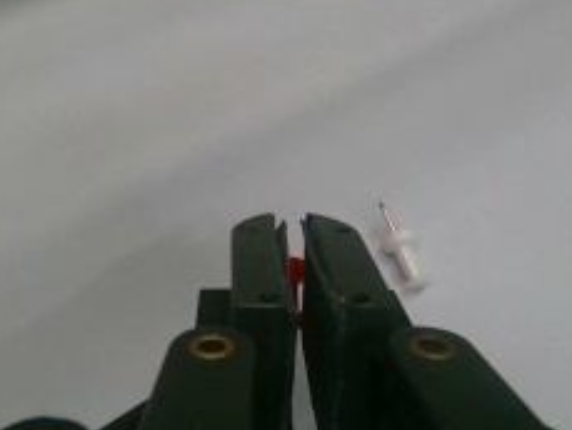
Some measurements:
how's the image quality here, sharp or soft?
It's fairly soft and low-res, with dull, muted lighting.
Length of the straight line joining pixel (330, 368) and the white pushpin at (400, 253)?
About 59 mm, straight-line.
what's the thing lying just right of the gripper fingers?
a white pushpin
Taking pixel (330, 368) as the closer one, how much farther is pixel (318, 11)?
Pixel (318, 11) is farther by 97 mm.
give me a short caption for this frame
Dark gripper holding something red above a pale surface
